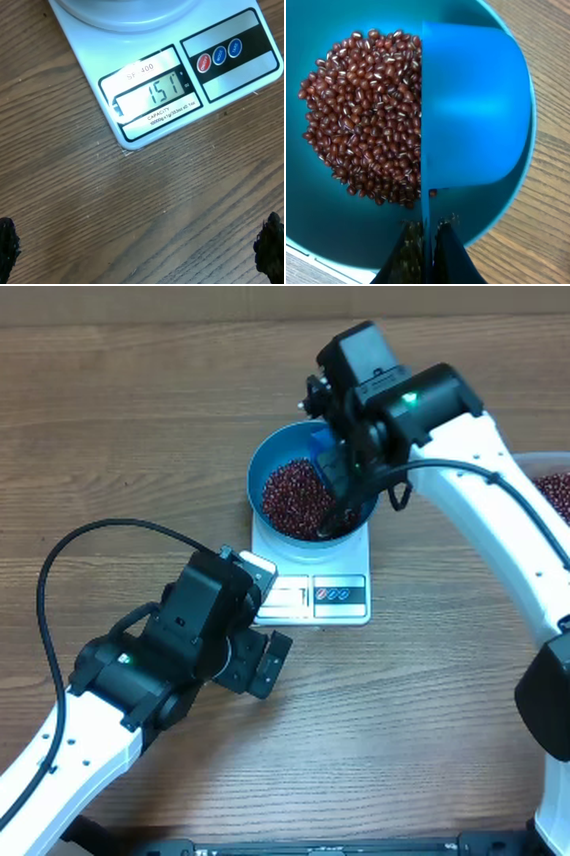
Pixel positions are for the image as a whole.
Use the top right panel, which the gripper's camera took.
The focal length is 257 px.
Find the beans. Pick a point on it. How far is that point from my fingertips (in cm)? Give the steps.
Where the fingertips would meet: at (435, 234), depth ≈ 9.5 cm
Beans: at (363, 118), depth ≈ 17.9 cm
Forward = object depth − fingertip depth = 17.9 − 9.5 = 8.4 cm
Right of the fingertips ≈ -5.1 cm
Down from the fingertips ≈ -5.0 cm
Distance = √(forward² + right² + down²) = √(8.4² + (-5.1)² + (-5.0)²) = 11.0 cm
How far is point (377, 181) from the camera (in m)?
0.192
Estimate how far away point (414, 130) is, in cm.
18.3
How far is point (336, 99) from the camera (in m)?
0.179
